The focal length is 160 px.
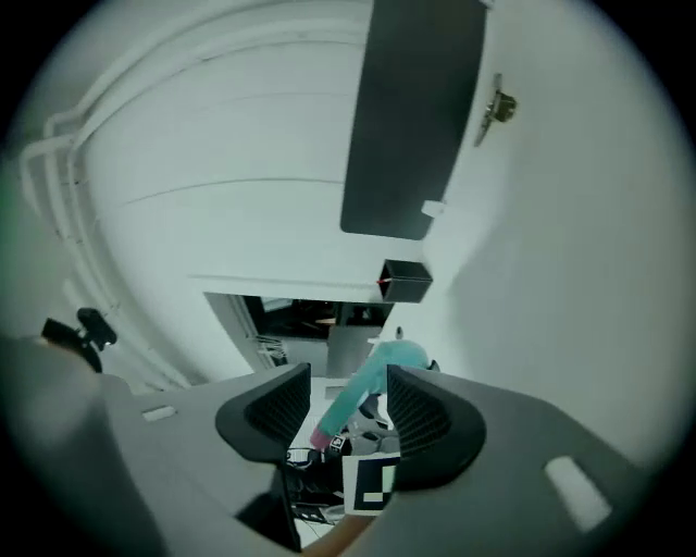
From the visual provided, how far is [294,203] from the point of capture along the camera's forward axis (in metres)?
0.556

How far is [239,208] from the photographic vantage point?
1.772 ft

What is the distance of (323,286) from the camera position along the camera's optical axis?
78.1 centimetres

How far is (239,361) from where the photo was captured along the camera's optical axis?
50.25 inches

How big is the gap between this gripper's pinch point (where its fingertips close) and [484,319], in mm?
280

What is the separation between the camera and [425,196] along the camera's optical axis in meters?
0.335

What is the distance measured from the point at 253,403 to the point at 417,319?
0.477m

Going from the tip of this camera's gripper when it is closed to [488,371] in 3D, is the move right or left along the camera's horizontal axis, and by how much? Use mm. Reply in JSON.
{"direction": "right", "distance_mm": 247}

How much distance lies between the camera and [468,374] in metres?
0.253

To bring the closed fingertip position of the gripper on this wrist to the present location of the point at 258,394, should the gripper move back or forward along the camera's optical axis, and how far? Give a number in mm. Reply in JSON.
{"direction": "back", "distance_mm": 47}

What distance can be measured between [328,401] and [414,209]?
2617mm

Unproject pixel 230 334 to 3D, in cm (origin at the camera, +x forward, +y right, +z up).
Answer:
(103.5, -88.5, -40.3)

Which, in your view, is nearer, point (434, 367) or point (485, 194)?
point (434, 367)

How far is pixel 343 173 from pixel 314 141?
14.2cm

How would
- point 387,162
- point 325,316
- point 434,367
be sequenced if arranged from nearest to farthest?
1. point 434,367
2. point 387,162
3. point 325,316

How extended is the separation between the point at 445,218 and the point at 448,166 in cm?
11.9

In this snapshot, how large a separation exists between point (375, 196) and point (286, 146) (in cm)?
38.4

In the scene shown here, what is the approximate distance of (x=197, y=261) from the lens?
65.3 cm

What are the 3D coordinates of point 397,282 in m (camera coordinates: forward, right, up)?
(0.387, 0.117, -0.005)

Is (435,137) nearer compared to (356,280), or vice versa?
(435,137)

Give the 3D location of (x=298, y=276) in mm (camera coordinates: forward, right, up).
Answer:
(755, -238, 16)

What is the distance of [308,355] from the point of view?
1863 millimetres

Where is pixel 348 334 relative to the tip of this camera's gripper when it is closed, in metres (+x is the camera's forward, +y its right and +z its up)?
(0.602, 0.005, -0.188)

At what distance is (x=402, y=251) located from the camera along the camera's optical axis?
0.707 meters

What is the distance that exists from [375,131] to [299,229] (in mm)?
452

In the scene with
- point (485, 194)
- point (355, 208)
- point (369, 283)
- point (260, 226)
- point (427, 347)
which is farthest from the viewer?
point (369, 283)

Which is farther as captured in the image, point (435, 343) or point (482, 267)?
point (435, 343)
